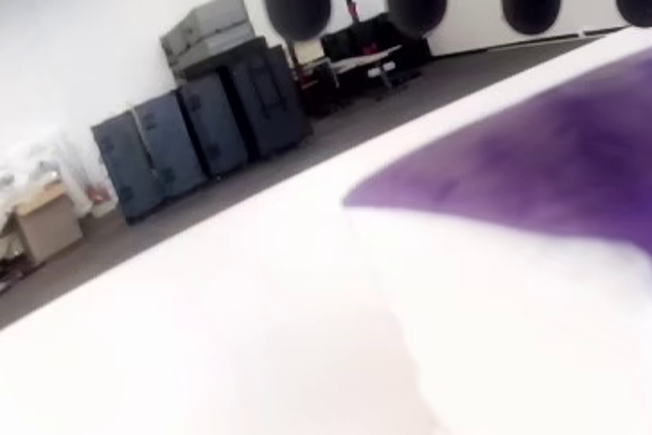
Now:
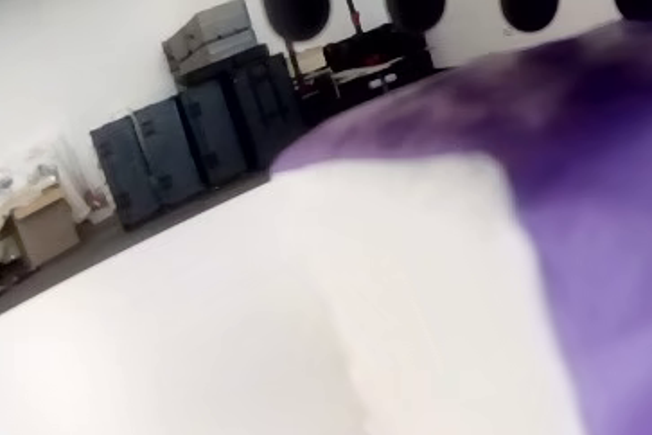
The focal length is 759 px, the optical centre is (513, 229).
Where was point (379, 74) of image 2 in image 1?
[378, 63]
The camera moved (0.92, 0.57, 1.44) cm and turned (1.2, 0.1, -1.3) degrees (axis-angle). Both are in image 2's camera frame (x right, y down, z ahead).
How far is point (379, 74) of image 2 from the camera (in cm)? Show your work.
Match in image 1: (378, 63)
Lens distortion: small
Corrected for the turn = (378, 63) rotated by (-1.2, -0.1, 1.3) degrees = (381, 77)
Disparity in y = 77 - 74 = 3 px, too small to triangulate
Estimated depth ≈ 624.0 cm
